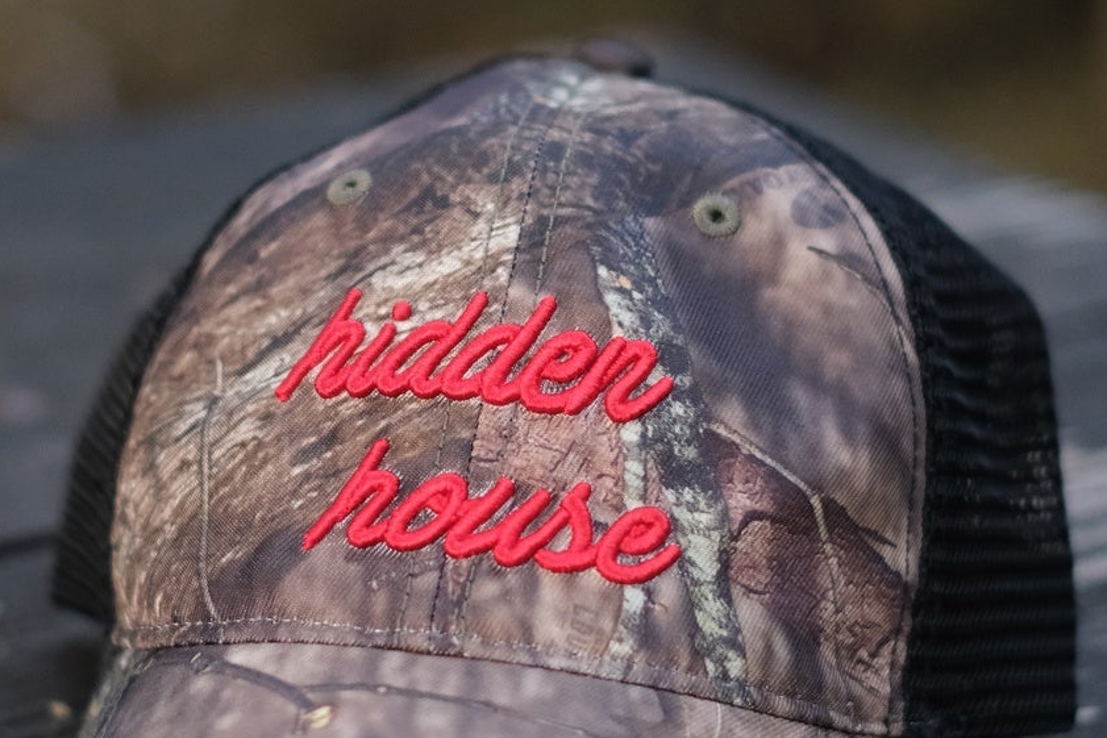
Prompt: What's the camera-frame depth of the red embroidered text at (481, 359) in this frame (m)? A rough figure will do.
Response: 0.67

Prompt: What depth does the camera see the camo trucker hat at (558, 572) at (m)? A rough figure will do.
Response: 0.65

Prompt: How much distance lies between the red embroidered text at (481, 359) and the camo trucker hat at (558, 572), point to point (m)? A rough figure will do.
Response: 0.05

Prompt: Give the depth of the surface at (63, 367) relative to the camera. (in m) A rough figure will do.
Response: 0.93

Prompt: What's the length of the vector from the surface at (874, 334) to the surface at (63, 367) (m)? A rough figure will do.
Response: 0.30

